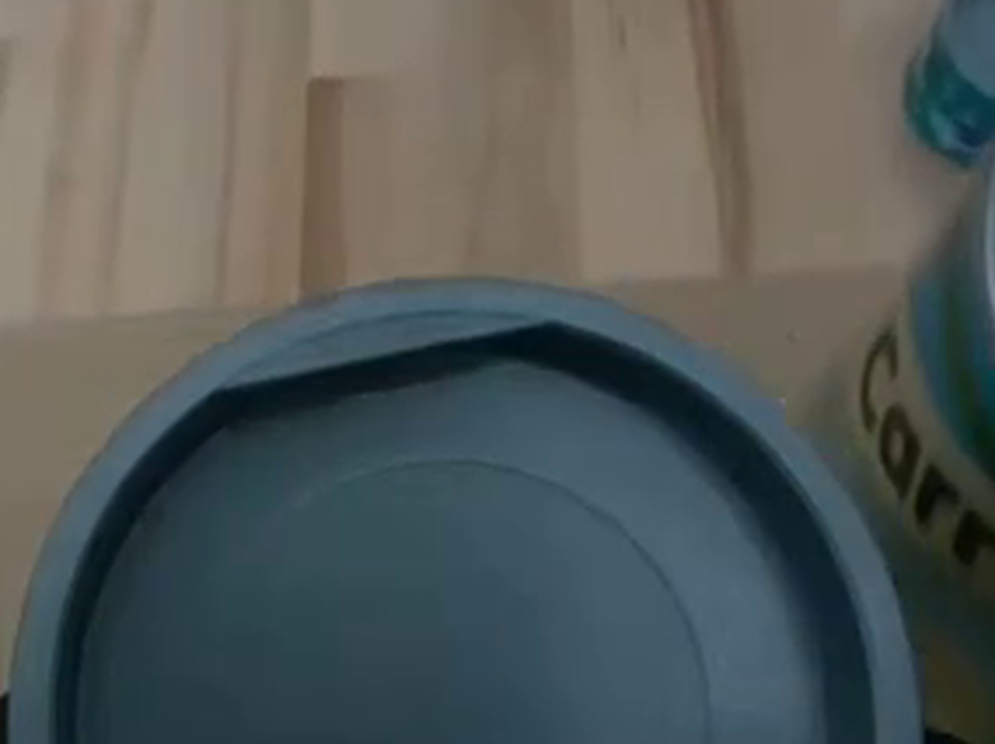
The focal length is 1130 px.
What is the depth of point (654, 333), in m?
0.078
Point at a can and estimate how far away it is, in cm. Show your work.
Position in the image: (466, 710)
Endpoints: (12, 717), (916, 717)
Span in the image = 916 - 12 = 904 px
Actual span ≈ 6.2 cm
Distance from the camera = focal length × actual span / span in the image = 1130 × 6.2 / 904 = 7.8 cm
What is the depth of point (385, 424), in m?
0.083
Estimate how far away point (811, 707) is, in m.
0.081
